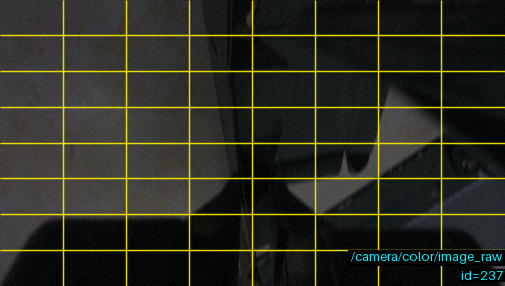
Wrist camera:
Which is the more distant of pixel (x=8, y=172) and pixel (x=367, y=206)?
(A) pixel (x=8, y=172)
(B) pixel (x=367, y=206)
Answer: (B)
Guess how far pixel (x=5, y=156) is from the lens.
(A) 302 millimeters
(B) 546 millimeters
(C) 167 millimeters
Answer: (C)
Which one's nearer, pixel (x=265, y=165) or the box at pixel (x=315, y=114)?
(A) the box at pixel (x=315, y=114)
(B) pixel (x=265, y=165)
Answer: (B)
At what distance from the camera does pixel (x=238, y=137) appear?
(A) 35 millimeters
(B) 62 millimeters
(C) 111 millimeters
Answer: (C)
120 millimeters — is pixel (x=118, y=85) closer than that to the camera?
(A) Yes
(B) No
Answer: (B)
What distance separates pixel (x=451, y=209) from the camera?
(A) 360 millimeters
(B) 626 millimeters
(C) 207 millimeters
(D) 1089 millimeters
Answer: (A)
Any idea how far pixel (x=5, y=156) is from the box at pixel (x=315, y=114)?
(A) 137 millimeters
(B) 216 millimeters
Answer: (B)
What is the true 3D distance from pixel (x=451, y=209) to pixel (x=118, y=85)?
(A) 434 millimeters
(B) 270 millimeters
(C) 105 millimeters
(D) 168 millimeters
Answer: (A)
